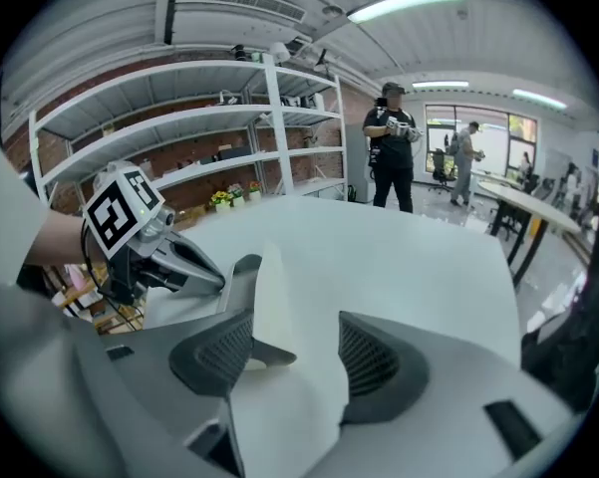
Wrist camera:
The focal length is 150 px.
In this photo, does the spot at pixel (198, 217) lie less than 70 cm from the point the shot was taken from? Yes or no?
No

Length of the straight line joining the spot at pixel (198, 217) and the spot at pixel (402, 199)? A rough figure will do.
Looks like 215 cm.

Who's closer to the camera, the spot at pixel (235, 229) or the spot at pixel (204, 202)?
The spot at pixel (235, 229).

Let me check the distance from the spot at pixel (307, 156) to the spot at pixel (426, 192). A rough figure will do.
My estimate is 335 cm.

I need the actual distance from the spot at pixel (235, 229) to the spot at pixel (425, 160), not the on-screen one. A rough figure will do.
Just about 552 cm.

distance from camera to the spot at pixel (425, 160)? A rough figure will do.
Its depth is about 347 cm.

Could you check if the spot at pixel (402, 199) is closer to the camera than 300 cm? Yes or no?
Yes

